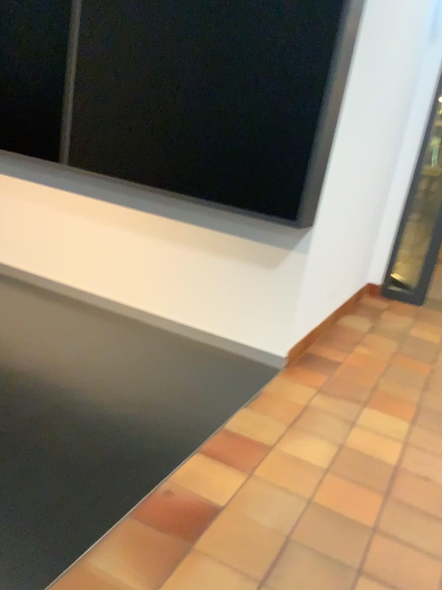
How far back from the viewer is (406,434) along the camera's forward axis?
2896 millimetres

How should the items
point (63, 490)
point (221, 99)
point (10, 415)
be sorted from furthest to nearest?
point (221, 99), point (10, 415), point (63, 490)

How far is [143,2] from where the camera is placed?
9.79 feet

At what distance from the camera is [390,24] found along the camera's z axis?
3611 mm

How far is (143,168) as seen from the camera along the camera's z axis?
3.16 meters

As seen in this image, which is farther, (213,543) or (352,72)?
(352,72)

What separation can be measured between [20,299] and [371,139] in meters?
2.70

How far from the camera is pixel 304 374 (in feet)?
11.2

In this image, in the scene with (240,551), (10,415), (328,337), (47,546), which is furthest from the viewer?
(328,337)

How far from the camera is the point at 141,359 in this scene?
3245mm

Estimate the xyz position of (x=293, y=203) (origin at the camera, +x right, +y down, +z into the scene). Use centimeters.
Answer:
(36, -45, 282)

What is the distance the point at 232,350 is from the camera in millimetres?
3425

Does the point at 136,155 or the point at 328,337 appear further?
the point at 328,337

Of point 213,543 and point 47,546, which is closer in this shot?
point 47,546

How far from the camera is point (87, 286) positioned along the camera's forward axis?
3.77 m

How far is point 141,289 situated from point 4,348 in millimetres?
907

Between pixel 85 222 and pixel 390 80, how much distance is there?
2.34 m

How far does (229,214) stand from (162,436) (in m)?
1.20

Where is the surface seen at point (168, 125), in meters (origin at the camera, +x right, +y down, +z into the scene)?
(-0.28, -0.90, 3.05)

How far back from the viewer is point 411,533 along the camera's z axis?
6.98 ft

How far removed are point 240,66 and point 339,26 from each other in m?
0.51

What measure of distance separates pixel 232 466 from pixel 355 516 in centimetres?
52

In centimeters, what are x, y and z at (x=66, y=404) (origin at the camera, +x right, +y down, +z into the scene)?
(-71, 50, 260)
